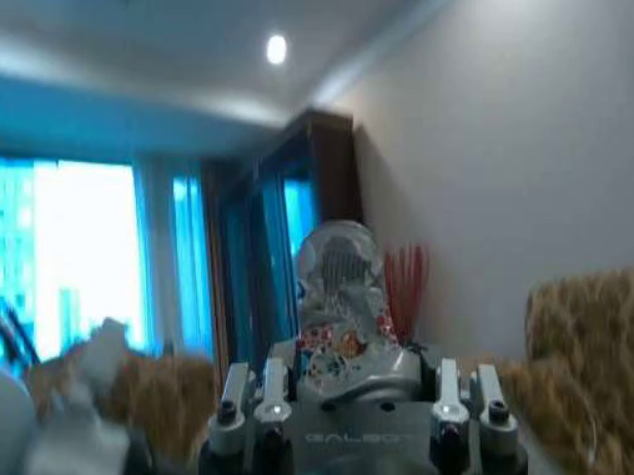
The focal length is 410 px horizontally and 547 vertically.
Using depth, how far is the spot at (x=409, y=211) from the spot at (x=564, y=225)? (Unit: m)
Answer:
0.96 m
From the camera, how far is the spot at (x=295, y=13)? (Unit: m)
Answer:
2.78 m
Distance of the spot at (x=544, y=47) from the lens? (Unit: m)
Answer:
2.01 m
Which one's nearer, the spot at (x=409, y=211) or the spot at (x=564, y=225)?
Answer:
the spot at (x=564, y=225)
In this picture, how far from the camera is the spot at (x=184, y=44)? (Unit: m)
Answer:
2.90 m
